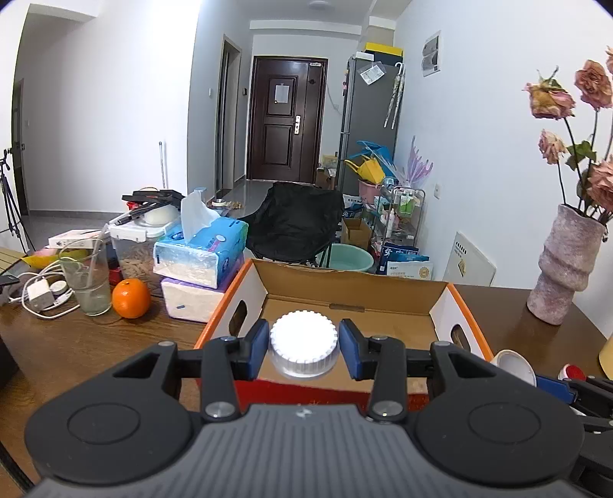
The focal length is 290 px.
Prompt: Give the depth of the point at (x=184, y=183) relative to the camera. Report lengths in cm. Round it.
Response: Maybe 249 cm.

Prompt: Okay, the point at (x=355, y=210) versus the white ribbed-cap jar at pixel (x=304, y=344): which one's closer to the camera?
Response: The white ribbed-cap jar at pixel (x=304, y=344), I think.

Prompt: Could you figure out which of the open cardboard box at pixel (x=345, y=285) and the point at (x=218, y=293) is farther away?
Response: That would be the open cardboard box at pixel (x=345, y=285).

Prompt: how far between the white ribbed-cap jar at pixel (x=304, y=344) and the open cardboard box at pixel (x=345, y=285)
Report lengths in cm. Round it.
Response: Roughly 32 cm.

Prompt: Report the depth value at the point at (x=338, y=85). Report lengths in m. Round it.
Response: It's 3.88 m away.

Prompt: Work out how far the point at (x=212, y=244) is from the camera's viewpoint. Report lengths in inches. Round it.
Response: The point at (x=212, y=244) sits about 15 in away.

